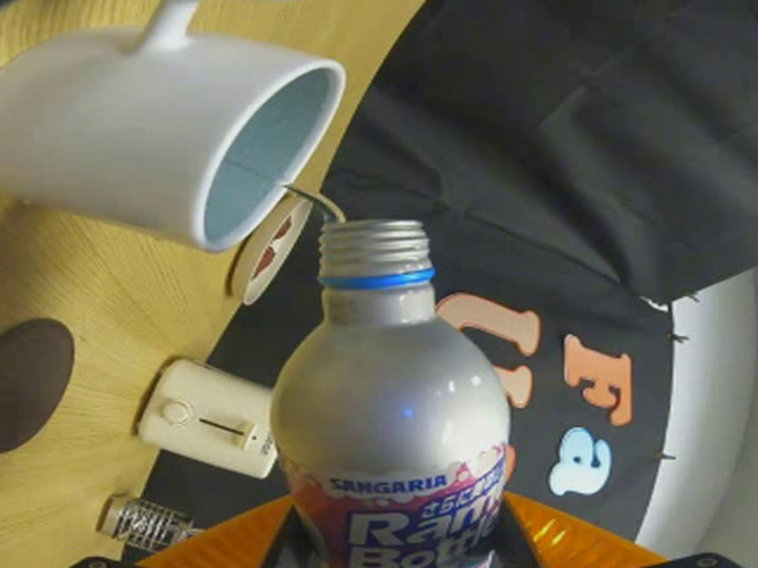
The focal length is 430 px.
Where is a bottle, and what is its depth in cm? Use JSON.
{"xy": [387, 391], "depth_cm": 9.2}
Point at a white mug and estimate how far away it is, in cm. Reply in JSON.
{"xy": [146, 126], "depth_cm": 6.9}
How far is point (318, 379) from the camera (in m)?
0.10
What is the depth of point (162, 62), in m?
0.07
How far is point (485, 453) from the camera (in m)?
0.10
